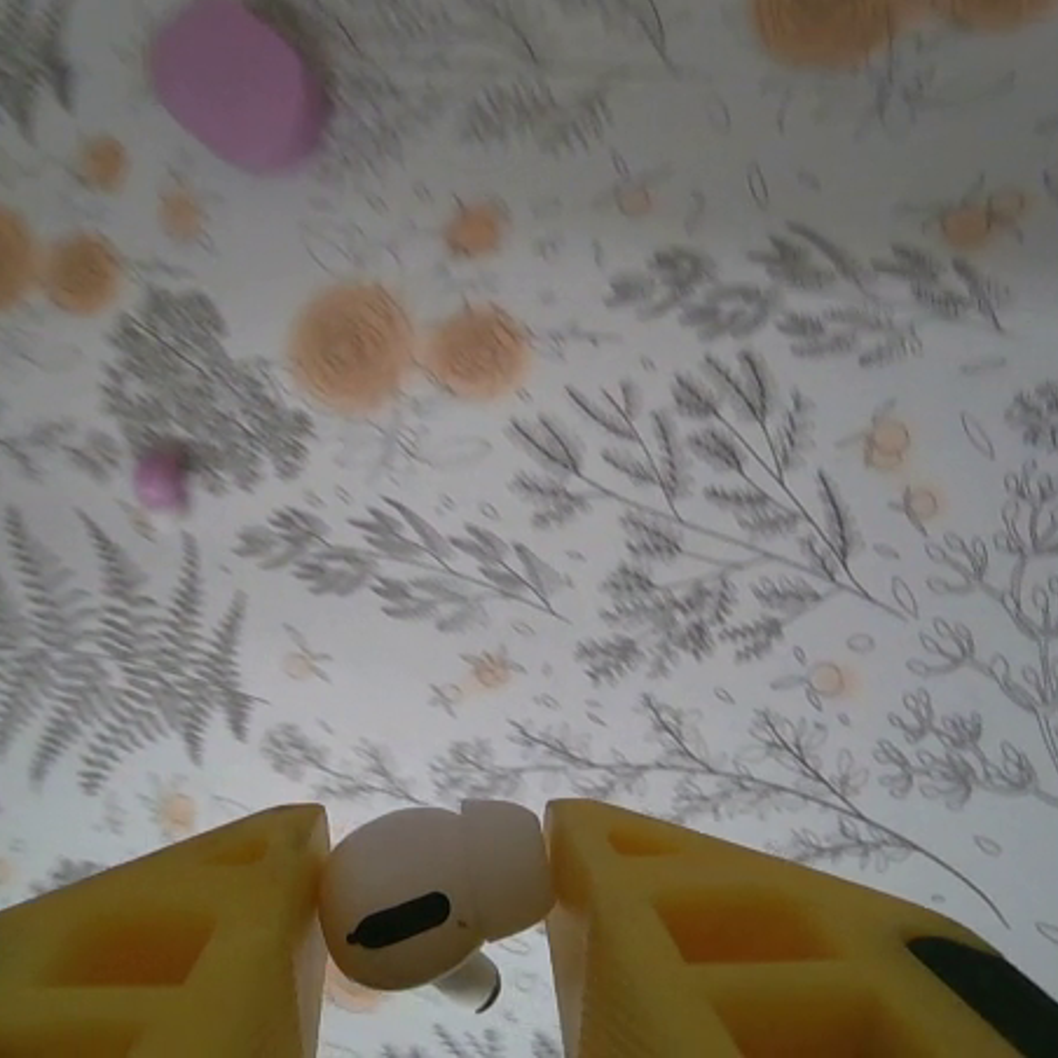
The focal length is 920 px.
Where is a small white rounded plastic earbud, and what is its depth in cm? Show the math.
Location: (427, 883)
Endpoints: (323, 871), (543, 916)
Apparent size = √((543 - 323)² + (916 - 871)²) = 225 px
Actual size ≈ 2.2 cm
Distance from the camera = focal length · actual size / apparent size = 920 · 2.2 / 225 = 9.0 cm
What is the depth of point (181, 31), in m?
0.285
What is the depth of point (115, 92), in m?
0.320
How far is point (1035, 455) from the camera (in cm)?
24.1
